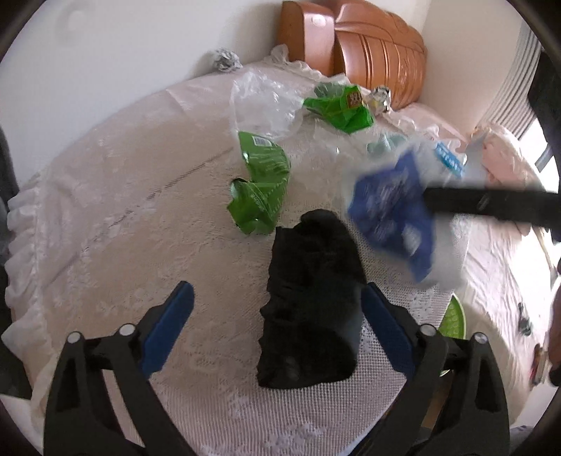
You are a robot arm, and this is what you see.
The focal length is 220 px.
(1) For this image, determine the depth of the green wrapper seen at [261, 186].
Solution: I'd estimate 166 mm.
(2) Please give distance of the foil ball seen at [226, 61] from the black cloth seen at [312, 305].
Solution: About 505 mm.
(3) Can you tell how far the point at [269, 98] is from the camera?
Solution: That's 221 mm.
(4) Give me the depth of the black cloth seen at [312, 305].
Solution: I'd estimate 110 mm.
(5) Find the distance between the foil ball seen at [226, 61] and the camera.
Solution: The camera is 368 mm from the foil ball seen at [226, 61].
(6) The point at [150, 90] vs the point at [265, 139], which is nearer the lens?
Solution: The closer one is the point at [265, 139].
